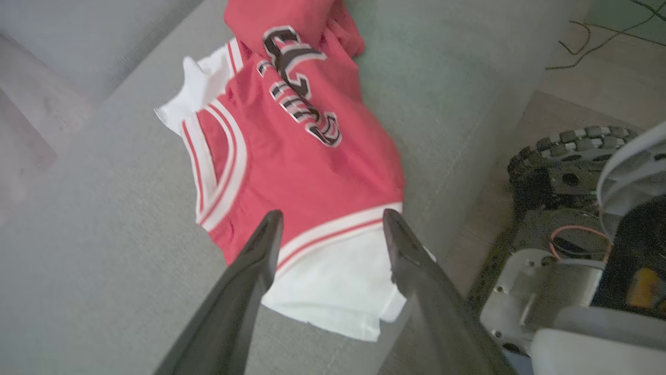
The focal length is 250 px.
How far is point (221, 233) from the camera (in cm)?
24.3
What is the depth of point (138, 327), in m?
0.248
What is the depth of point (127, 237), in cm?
28.4
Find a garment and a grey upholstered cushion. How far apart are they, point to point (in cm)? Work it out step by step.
Garment: at (290, 146), depth ~ 23.7 cm
Grey upholstered cushion: at (91, 37), depth ~ 53.7 cm
Difference across the image ~ 59.7 cm
Depth difference = 53.7 - 23.7 = 30.0 cm
Total distance = sqrt(difference across the image**2 + depth difference**2) = sqrt(59.7**2 + 30.0**2) = 66.8 cm
